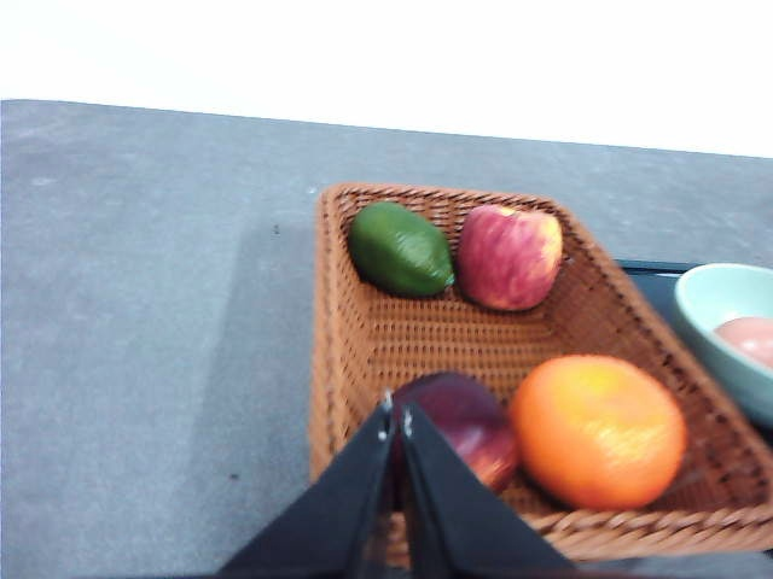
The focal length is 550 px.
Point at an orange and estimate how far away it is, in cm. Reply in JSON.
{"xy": [599, 427], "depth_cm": 23.3}
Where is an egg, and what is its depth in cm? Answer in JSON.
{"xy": [750, 334], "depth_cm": 37.4}
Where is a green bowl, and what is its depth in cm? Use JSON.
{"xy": [715, 294], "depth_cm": 38.9}
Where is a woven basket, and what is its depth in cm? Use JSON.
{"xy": [377, 340], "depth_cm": 35.1}
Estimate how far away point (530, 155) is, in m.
0.708
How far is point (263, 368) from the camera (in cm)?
33.3
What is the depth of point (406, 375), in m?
0.328
